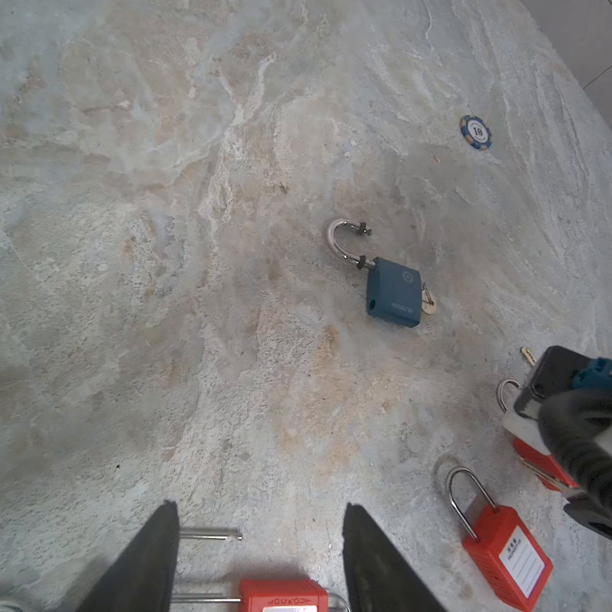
> Viewing this photo upside down, on which side of the red padlock seen at x=513, y=564 does the blue padlock seen at x=391, y=283 appear: right or left?
Right.
> Sweeping your eyes across the image from left to right, which do you reach first, the blue padlock seen at x=391, y=283 or the red padlock seen at x=513, y=564?
The blue padlock.
> In a NumPy image array indexed as img[row, col] with row 0 at the top, is the row index of the blue padlock seen at x=391, y=283 smaller than that of the red padlock seen at x=513, y=564?
Yes.
